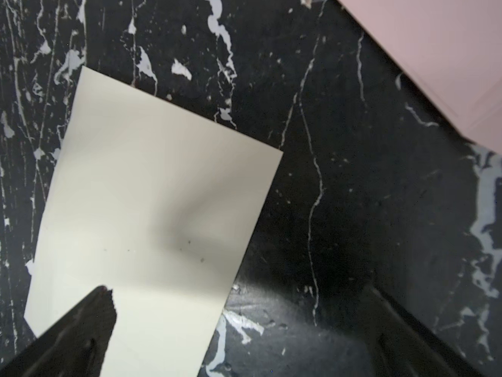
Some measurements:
How far am I from the pink envelope @ (484, 2), measured at the fingertips?
A: 29.0 centimeters
B: 13.3 centimeters
B
Which way is the paper @ (161, 181) from the fingertips, left or right, and how far?
A: 3.8 centimeters right
B: 3.8 centimeters left
B
how about the paper @ (161, 181), up or down from the tool axis in the gripper cam?
A: down
B: up
B
Depth to the paper @ (161, 181), please.
A: 12.4 centimeters
B: 86.2 centimeters
C: 45.1 centimeters
D: 23.6 centimeters
A
